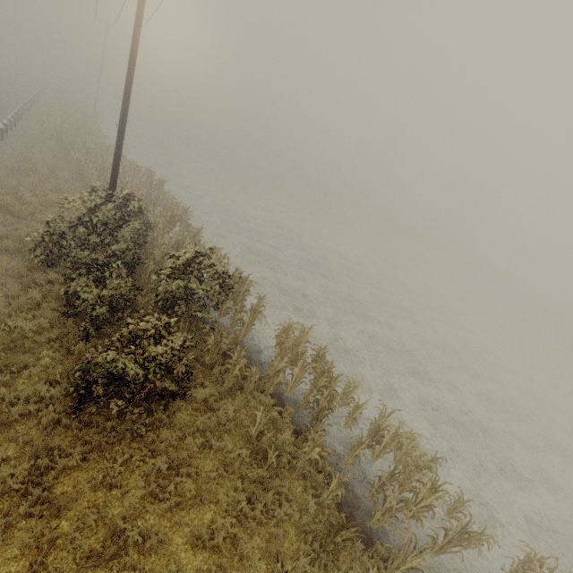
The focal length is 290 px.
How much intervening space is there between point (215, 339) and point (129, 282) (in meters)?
3.44

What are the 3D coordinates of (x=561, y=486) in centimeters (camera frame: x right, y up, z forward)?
(1179, -857, 1227)

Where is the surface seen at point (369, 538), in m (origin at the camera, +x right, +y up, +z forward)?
(2.16, -6.58, 7.48)

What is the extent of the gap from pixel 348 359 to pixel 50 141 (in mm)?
29432

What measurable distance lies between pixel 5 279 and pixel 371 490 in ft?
46.1

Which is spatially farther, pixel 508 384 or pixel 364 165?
pixel 364 165

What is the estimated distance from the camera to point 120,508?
20.1ft

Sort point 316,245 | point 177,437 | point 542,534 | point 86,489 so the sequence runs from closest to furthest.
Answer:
point 86,489 < point 177,437 < point 542,534 < point 316,245

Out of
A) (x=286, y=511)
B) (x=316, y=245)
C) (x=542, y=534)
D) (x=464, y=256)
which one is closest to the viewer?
(x=286, y=511)

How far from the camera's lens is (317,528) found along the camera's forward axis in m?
6.62

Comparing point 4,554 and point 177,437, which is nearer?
point 4,554

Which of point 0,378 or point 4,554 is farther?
point 0,378

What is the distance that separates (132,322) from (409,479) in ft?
28.3

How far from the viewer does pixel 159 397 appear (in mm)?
7879

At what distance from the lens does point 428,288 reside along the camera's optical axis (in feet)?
106

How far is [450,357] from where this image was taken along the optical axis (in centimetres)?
1906

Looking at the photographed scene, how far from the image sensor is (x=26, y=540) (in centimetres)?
499

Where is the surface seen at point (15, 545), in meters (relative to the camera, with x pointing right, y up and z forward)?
(-4.66, -4.46, 4.93)
